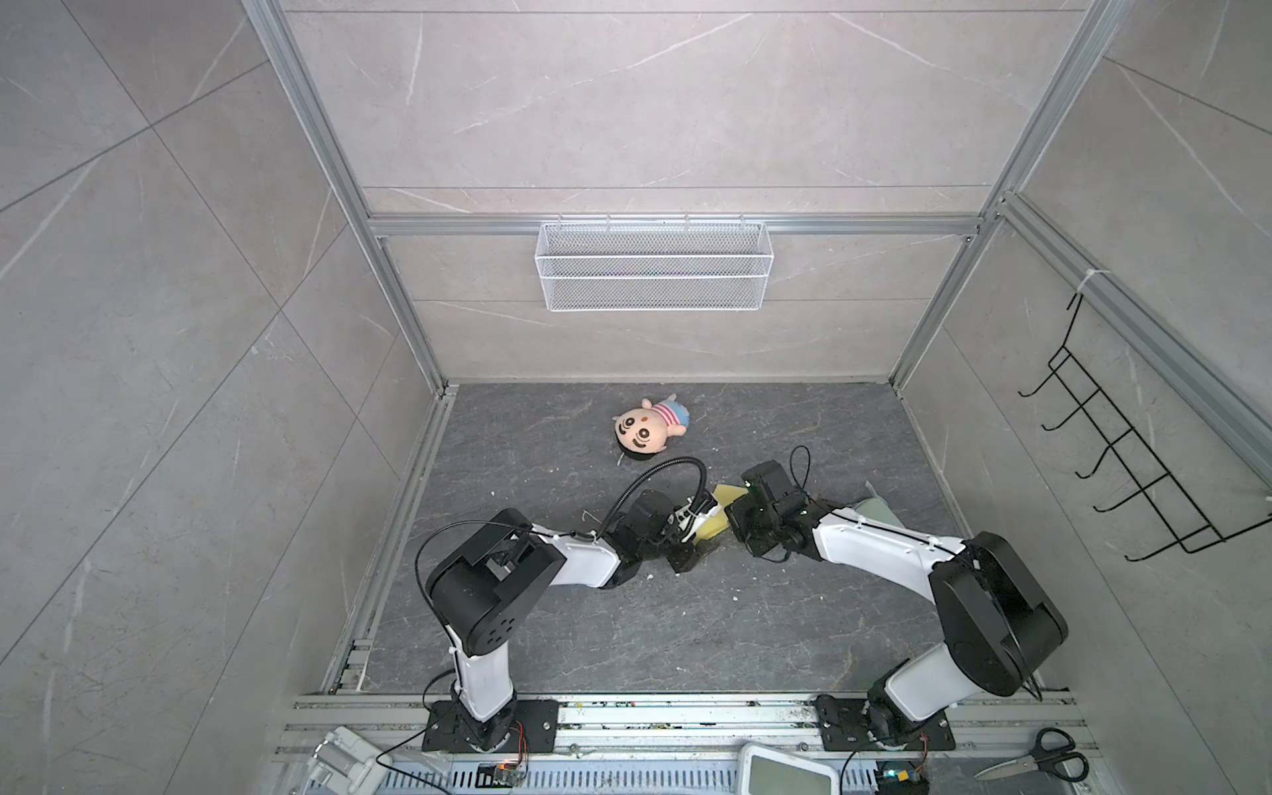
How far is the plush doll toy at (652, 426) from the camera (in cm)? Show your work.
Actual span ≈ 18.3 cm
Edge pixels: (617, 445), (687, 407)
Apparent span = √((687 - 617)² + (445 - 407)²) = 80 px
Focal length ≈ 480 px
Depth = focal length × actual span / apparent span = 480 × 18.3 / 80 = 109.8 cm
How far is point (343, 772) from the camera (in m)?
0.69
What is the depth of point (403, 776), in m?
0.70
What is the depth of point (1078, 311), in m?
0.75
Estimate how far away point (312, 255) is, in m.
0.81
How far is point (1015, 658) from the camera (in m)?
0.44
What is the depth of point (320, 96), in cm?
78.8
